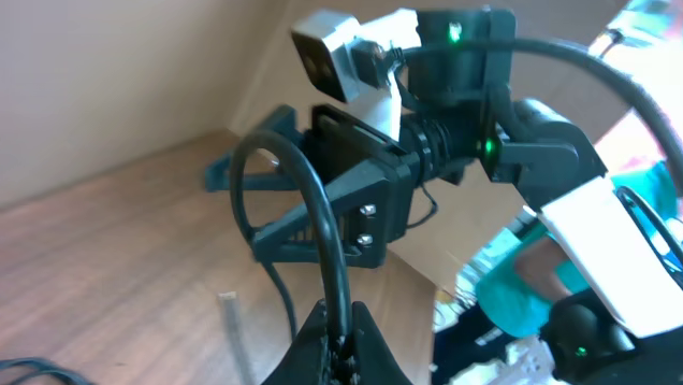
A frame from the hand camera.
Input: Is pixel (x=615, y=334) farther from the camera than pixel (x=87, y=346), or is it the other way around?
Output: Pixel (x=87, y=346).
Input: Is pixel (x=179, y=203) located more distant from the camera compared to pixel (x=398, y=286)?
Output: No.
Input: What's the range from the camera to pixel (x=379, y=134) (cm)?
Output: 20.8 centimetres.
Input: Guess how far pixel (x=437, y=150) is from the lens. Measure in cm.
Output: 24.8 centimetres.
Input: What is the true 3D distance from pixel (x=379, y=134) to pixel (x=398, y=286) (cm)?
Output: 78.0 centimetres.
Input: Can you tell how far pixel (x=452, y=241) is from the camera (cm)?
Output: 96.1 centimetres.
